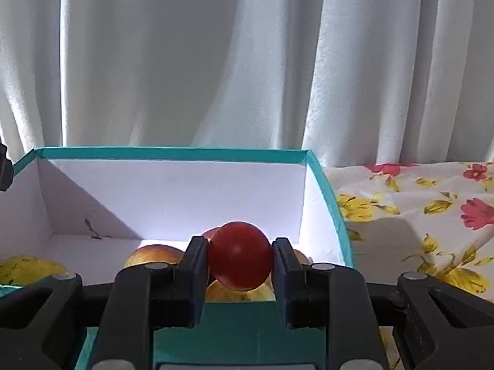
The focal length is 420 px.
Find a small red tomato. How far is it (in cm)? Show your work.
Position in the image: (239, 254)
Edges: (239, 221), (239, 290)
Apparent size = 290 - 221 = 69 px
Physical size ≈ 2.3 cm
Depth = focal length * physical size / apparent size = 420 * 2.3 / 69 = 14.0 cm
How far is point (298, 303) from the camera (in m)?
0.092
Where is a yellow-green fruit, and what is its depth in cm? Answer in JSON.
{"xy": [23, 269], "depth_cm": 30.2}
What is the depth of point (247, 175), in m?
0.410
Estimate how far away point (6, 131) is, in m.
0.545
